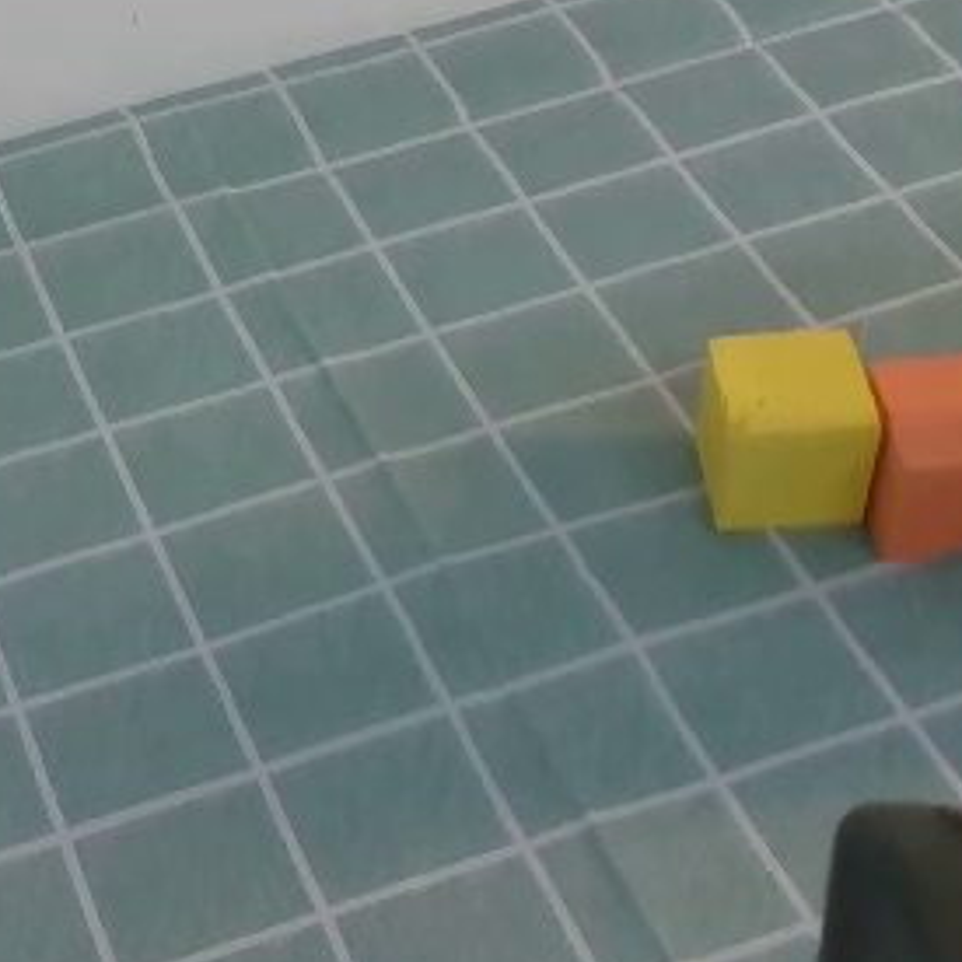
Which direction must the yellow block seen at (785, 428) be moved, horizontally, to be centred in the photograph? left
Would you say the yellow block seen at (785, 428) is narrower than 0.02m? no
